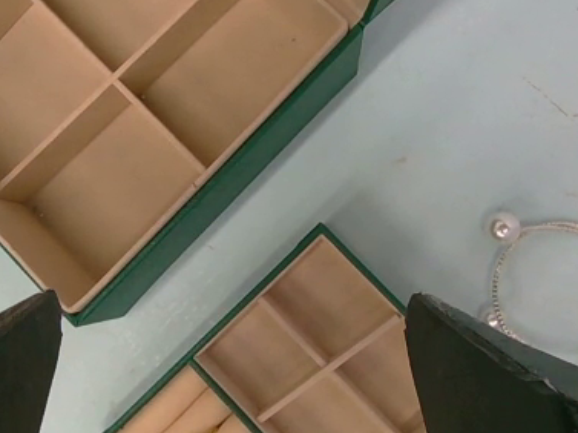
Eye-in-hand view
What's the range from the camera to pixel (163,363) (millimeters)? 297 millimeters
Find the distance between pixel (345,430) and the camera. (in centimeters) 28.3 centimeters
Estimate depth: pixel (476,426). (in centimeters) 10.9 centimeters
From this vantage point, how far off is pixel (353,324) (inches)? 11.4 inches
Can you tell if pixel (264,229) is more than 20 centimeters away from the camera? yes
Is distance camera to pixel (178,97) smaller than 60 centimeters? yes
